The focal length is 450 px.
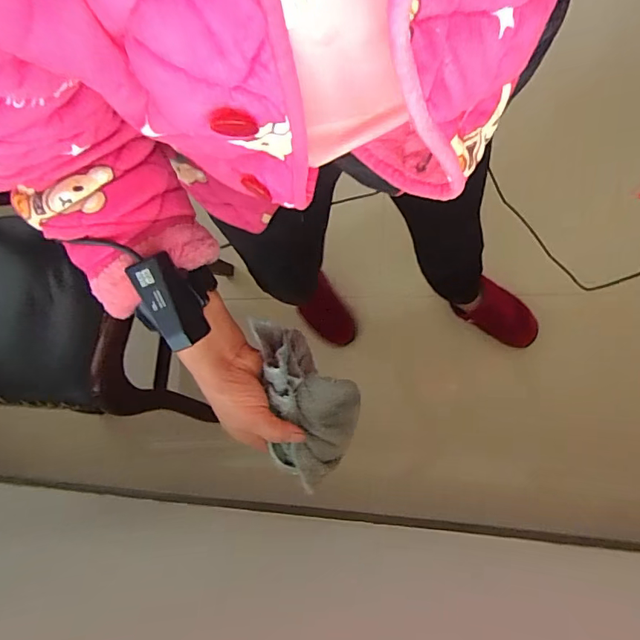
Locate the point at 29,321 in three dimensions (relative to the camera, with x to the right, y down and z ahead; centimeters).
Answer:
(-69.8, 1.7, 117.5)

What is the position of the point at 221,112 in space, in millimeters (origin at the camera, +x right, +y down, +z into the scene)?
(-48, -102, 252)

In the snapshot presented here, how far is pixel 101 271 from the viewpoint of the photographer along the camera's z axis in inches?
14.90

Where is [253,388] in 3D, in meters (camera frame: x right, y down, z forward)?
(-0.058, 0.065, 0.409)

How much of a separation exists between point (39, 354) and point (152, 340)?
234 mm

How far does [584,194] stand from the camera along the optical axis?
791 mm

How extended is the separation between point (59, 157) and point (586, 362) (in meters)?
1.82

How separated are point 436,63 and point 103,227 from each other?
0.848ft

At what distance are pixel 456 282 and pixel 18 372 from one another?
3.507ft

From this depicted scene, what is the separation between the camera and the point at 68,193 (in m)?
0.36

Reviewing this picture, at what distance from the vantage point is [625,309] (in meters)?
1.65

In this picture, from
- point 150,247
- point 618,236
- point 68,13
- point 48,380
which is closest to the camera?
point 68,13

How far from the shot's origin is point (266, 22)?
22.0 centimetres

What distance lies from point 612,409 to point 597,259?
1.09 m

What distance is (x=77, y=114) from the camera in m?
0.32

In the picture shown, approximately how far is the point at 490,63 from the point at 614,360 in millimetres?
1742

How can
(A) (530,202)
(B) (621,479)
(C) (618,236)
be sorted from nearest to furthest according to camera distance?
(C) (618,236) → (A) (530,202) → (B) (621,479)

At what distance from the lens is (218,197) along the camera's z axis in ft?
1.78

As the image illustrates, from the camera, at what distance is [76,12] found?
0.22 m

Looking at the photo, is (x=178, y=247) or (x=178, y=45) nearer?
(x=178, y=45)

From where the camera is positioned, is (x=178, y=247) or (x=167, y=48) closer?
(x=167, y=48)

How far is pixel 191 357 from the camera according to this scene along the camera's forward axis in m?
0.40

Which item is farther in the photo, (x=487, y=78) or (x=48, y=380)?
(x=48, y=380)
